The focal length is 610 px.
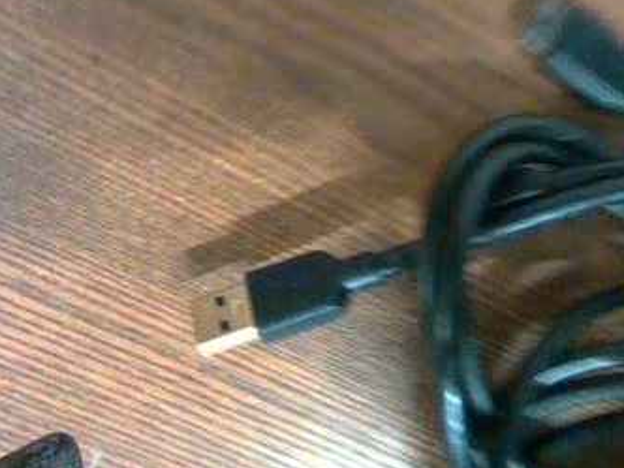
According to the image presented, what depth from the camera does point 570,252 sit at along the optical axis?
14.8cm

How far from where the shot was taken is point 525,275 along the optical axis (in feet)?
0.484

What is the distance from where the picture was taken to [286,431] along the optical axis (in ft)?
0.484

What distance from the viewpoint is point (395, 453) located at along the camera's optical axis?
0.492 ft

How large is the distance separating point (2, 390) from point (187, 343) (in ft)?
0.133

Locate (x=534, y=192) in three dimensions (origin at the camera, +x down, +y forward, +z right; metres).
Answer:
(-0.010, 0.136, 0.051)

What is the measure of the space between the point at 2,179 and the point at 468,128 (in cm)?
10.3

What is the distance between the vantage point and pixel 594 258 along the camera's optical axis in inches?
5.84

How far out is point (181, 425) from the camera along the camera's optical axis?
145mm

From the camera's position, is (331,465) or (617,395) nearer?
(617,395)

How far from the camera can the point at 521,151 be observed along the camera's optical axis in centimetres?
13.6

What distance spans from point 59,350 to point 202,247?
3.9 cm

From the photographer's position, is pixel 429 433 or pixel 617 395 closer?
pixel 617 395

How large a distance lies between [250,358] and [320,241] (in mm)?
32

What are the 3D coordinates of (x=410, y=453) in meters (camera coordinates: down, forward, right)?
(0.056, 0.150, 0.025)

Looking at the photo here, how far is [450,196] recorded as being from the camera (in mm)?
134

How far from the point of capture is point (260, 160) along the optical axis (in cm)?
14.1

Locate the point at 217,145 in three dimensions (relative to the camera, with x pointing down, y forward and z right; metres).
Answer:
(-0.020, 0.140, -0.021)

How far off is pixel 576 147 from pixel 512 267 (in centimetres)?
3.3

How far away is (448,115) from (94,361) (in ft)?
0.324
